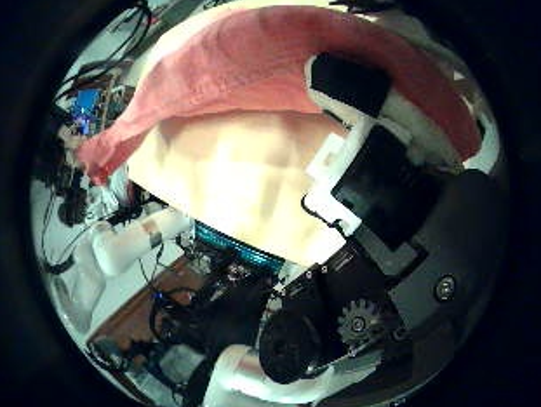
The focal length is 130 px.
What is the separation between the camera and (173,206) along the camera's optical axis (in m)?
0.36

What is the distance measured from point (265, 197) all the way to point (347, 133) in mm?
188

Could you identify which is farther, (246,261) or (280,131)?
(246,261)

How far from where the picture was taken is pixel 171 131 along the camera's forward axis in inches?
10.73

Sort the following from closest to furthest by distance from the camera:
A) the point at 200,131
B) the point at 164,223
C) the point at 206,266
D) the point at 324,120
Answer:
the point at 324,120, the point at 200,131, the point at 164,223, the point at 206,266

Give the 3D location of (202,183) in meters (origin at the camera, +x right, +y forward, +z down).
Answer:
(-0.164, 0.293, -0.048)

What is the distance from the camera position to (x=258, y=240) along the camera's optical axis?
297mm

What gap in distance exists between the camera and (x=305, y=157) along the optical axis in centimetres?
21.3

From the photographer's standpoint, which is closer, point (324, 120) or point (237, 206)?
point (324, 120)

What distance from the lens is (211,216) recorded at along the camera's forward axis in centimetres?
31.6

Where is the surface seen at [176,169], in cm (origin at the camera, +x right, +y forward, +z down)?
(-25.9, 30.6, -9.2)

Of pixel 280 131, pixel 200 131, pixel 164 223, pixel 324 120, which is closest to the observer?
pixel 324 120

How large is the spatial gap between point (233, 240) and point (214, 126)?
30.8cm

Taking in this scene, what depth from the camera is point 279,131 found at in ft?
0.69

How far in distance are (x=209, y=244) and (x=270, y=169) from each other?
353mm

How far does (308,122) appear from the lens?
0.19m

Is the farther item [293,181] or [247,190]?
[247,190]

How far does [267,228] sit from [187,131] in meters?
0.30

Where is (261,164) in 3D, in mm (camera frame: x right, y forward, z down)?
(-16, 238, -73)

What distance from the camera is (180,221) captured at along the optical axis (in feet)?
1.19

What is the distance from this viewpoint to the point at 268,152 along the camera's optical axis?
227 mm

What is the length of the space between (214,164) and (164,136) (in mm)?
217

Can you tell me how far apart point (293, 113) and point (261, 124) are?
59mm
